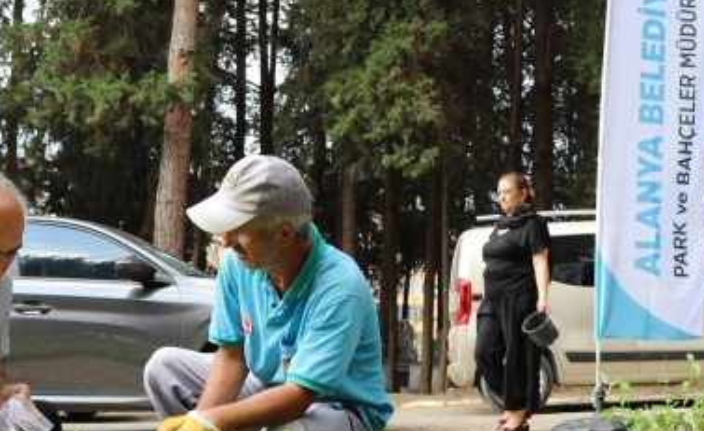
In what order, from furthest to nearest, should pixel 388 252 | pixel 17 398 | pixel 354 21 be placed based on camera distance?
pixel 388 252 > pixel 354 21 > pixel 17 398

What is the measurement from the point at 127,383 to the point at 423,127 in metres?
12.1

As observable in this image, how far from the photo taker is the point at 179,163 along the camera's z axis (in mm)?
17100

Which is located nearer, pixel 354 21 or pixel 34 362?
pixel 34 362

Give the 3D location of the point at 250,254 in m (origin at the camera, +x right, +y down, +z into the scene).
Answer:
(-0.30, 0.12, 4.00)

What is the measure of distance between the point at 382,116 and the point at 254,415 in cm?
1720

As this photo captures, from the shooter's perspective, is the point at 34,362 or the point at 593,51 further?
the point at 593,51

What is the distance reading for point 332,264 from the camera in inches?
163

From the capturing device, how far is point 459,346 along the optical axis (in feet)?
42.3

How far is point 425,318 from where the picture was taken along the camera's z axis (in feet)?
89.6

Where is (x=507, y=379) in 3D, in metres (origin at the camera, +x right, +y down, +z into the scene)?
(1.12, 1.18, 9.73)

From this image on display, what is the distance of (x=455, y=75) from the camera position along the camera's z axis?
24500mm

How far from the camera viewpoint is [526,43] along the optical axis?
28.4 m

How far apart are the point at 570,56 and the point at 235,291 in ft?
62.4

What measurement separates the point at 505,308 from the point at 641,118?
1738mm

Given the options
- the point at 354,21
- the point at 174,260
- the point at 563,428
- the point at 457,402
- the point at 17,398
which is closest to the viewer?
the point at 17,398

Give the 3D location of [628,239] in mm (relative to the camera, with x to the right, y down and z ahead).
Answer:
(1872, 163, 9120)

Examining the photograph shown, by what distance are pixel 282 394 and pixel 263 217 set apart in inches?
20.2

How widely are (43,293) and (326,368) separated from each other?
19.7 ft

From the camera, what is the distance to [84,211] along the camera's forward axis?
26.7 m

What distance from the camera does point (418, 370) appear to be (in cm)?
3268

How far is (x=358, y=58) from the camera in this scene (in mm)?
21956

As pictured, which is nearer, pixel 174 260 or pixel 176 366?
pixel 176 366
